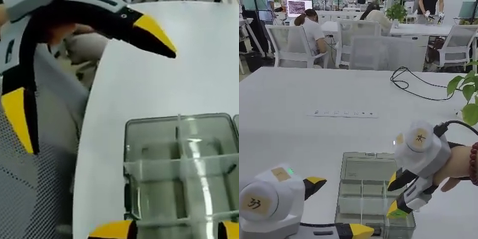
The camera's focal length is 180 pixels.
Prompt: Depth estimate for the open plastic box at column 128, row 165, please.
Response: approx. 6.3 in

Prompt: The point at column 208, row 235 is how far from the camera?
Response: approx. 5.4 in

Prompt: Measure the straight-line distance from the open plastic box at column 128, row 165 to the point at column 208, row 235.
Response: approx. 4.4 in

